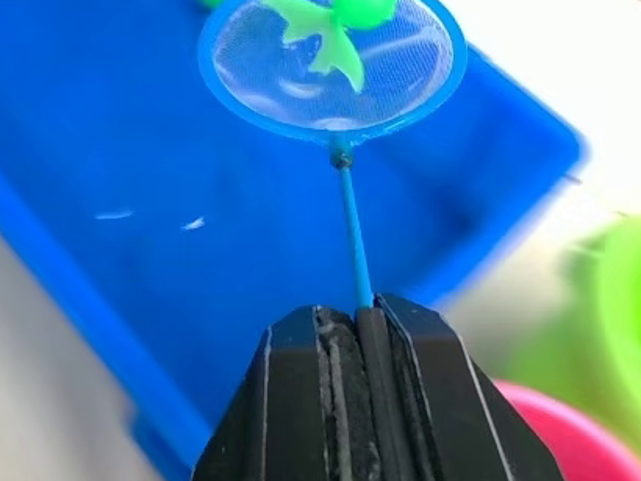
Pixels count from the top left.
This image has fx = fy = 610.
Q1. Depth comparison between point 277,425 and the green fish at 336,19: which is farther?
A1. The green fish at 336,19, it's more distant.

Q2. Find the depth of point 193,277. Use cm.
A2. That's 24.8 cm.

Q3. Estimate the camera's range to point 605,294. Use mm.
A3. Approximately 190 mm.

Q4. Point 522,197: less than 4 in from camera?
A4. nope

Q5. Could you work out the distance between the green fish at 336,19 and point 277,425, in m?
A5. approx 0.150 m

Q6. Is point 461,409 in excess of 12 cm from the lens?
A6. nope

